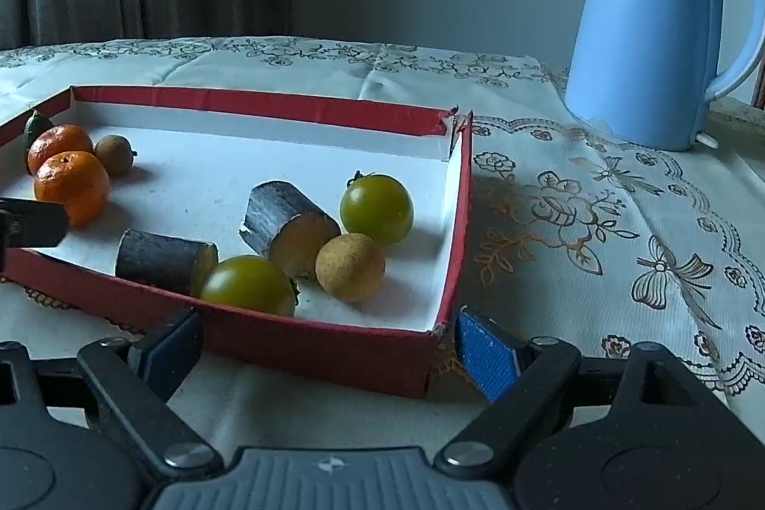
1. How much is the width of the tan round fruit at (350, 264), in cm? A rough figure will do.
3
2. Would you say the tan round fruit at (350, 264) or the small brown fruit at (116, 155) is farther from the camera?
small brown fruit
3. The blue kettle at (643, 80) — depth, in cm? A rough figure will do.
35
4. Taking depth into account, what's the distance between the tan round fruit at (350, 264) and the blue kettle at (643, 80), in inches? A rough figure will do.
13
